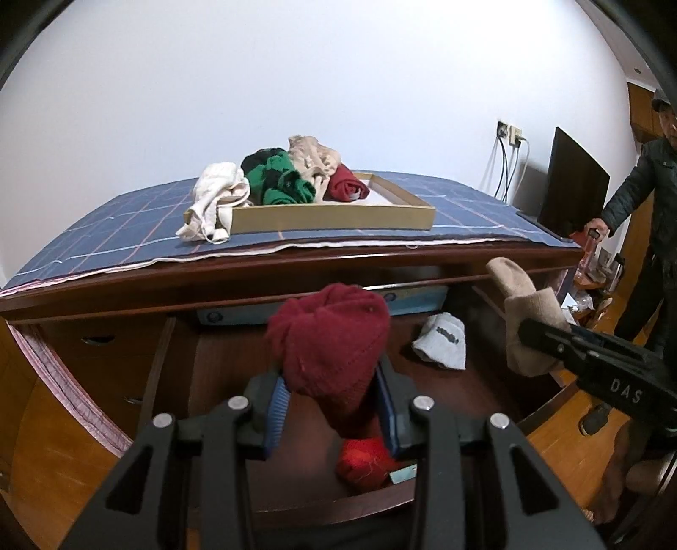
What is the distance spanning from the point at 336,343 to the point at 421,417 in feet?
0.125

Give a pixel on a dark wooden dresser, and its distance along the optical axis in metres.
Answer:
(296, 271), 0.247 metres

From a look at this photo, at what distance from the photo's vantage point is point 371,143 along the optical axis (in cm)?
74.2

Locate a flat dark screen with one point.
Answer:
(578,186)

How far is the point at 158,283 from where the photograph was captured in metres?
0.217

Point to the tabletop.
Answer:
(85, 237)

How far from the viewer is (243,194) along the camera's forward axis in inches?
11.46

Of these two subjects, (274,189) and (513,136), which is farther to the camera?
(513,136)

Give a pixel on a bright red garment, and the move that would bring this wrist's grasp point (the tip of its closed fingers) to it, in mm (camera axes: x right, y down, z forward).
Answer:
(364, 461), offset (30, 120, 65)

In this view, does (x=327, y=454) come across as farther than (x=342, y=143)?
No

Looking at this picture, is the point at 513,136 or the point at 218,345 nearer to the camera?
the point at 218,345

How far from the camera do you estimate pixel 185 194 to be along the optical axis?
18.55 inches

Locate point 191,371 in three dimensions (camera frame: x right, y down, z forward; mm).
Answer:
(-179, 105, 286)

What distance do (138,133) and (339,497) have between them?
95.7 centimetres

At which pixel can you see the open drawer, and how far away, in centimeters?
(178, 339), 25.6 centimeters

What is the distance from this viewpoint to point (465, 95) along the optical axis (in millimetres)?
683

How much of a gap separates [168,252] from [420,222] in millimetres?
297

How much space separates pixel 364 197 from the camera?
0.425 metres

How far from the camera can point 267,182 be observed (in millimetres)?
300

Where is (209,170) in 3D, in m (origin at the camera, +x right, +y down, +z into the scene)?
(-0.154, -0.150, 0.277)

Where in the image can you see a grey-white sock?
(442, 341)

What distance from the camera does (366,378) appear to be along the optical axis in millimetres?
91

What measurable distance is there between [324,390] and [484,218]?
1.536ft
